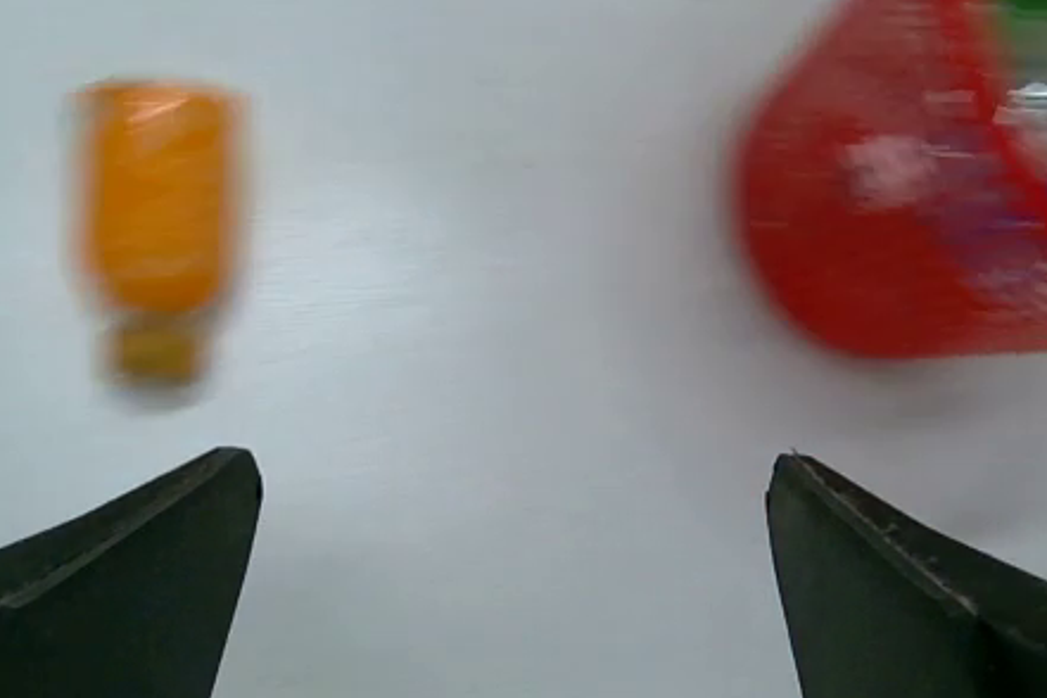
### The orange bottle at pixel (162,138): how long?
about 119 millimeters

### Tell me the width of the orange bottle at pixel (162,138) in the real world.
about 57 millimeters

